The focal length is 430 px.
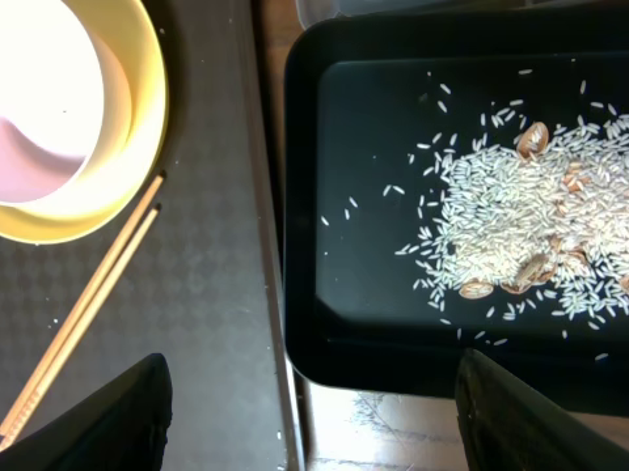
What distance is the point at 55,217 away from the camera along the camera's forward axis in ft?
0.924

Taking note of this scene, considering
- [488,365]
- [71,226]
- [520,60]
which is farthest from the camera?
[71,226]

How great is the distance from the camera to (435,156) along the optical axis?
0.237 metres

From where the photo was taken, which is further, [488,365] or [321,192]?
[321,192]

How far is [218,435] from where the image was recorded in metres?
0.288

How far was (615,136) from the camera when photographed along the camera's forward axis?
220mm

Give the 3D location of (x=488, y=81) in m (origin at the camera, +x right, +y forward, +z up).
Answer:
(0.092, 0.227, 0.082)

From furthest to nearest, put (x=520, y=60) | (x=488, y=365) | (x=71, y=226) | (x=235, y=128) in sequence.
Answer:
(x=71, y=226) → (x=235, y=128) → (x=520, y=60) → (x=488, y=365)

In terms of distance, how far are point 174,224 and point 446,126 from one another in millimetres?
174

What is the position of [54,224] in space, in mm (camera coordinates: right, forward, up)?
(-174, 278, 7)

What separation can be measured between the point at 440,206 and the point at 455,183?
0.014m

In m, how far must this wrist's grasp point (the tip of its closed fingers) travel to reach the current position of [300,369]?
0.140

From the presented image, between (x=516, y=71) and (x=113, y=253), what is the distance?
0.267 m

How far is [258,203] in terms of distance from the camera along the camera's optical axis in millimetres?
259

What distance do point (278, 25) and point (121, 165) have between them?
0.428 ft

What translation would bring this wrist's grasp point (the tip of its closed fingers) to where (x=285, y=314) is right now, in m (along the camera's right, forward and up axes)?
(-0.014, 0.138, -0.009)

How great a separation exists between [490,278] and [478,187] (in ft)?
0.169

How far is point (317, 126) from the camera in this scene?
24.5cm

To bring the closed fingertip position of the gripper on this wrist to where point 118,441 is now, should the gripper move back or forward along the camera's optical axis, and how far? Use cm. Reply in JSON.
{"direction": "back", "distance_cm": 1.9}

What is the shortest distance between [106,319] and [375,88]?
0.764ft

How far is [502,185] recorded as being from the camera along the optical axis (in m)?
0.233

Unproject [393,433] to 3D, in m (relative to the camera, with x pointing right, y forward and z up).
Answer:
(0.050, 0.270, -0.126)

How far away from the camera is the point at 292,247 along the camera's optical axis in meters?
0.242

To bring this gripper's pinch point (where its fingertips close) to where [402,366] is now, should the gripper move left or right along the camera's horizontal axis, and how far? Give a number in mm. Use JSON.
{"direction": "right", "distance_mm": 53}

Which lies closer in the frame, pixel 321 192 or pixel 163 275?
pixel 321 192

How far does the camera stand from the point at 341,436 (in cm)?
27.6

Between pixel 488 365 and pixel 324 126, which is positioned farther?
pixel 324 126
